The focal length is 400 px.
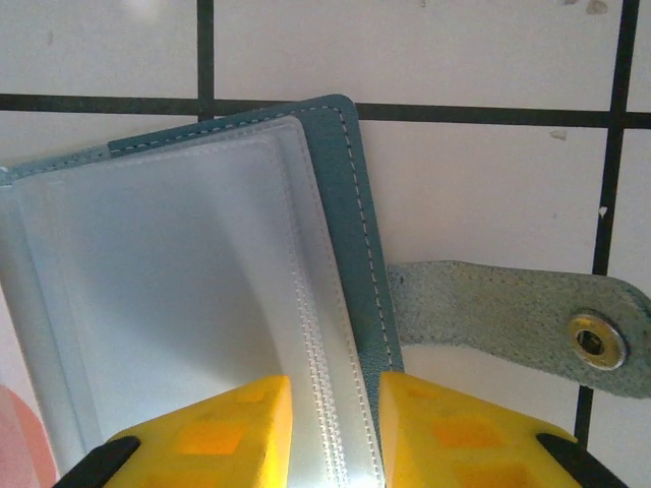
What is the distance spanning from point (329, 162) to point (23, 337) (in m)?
0.084

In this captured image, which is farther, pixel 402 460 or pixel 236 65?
pixel 236 65

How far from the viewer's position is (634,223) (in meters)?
0.099

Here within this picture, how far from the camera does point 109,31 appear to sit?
3.72 inches

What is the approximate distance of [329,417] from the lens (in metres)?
0.102

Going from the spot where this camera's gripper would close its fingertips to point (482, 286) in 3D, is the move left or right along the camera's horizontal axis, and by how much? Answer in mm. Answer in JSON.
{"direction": "right", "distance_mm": 36}

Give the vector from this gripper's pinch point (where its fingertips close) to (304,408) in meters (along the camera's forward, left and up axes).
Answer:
(0.006, 0.007, -0.005)

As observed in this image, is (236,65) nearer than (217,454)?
No

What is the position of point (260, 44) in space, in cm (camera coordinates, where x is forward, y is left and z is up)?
(9.5, 1.5, 4.8)

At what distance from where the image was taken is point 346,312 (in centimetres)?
9.7

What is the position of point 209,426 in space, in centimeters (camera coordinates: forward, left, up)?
(7.1, 2.1, -3.2)

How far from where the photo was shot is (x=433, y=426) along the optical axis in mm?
68

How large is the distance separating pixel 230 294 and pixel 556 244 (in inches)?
3.21

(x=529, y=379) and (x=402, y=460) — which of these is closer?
(x=402, y=460)

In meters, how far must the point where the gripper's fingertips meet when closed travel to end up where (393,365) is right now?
0.017

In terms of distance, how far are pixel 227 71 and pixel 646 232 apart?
0.364 ft

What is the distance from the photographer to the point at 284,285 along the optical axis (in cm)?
9.5

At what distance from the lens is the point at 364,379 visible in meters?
0.099

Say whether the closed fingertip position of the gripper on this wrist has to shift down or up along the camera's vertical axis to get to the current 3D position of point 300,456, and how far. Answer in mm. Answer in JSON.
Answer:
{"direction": "down", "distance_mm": 19}

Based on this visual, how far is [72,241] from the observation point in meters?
0.093

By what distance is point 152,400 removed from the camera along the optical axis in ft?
0.321

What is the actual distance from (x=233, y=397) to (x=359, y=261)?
0.041m

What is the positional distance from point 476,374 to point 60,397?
105mm

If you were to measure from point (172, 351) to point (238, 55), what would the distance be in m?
0.073

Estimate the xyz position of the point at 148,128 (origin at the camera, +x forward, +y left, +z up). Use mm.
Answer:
(97, 43, 29)
